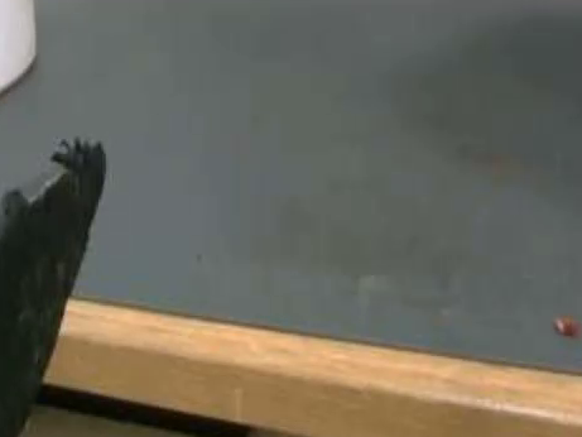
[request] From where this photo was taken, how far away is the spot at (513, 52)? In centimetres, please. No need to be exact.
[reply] 45 cm
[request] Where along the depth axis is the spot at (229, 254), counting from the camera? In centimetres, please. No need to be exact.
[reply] 29 cm
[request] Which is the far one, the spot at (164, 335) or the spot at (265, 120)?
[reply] The spot at (265, 120)
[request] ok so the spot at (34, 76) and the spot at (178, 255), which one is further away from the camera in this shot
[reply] The spot at (34, 76)
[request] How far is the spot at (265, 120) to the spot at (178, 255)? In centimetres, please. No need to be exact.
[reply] 12 cm
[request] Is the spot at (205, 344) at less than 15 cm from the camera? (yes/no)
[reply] No
